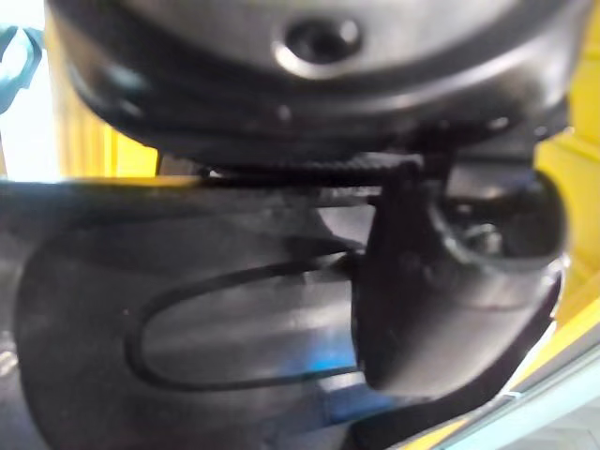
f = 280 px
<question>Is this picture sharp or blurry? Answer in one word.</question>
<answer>Blurry</answer>
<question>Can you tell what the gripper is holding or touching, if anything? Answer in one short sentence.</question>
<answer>It's not clear from this view whether the gripper is holding or touching anything.</answer>
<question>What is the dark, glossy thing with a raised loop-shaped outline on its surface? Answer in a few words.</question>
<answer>A shiny black molded part</answer>
<question>How far is the spot at pixel x=187, y=319 from me, looking through this camera? Roughly is fine.</question>
<answer>8 cm, roughly.</answer>
